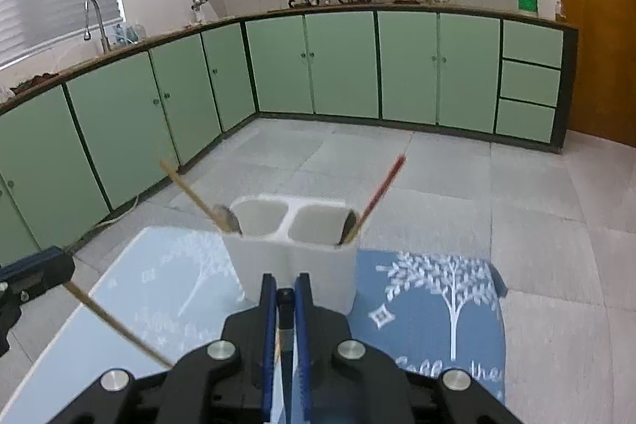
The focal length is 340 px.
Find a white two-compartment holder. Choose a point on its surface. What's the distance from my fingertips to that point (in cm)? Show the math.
Where the fingertips would meet: pixel (287, 294), depth ≈ 12.9 cm
White two-compartment holder: pixel (291, 235), depth ≈ 35.2 cm
Forward = object depth − fingertip depth = 35.2 − 12.9 = 22.3 cm
Right of the fingertips ≈ 0.5 cm
Down from the fingertips ≈ -0.1 cm
Distance = √(forward² + right² + down²) = √(22.3² + 0.5² + (-0.1)²) = 22.3 cm
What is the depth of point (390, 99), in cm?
197.5
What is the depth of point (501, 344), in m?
0.31
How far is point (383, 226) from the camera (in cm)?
130.7
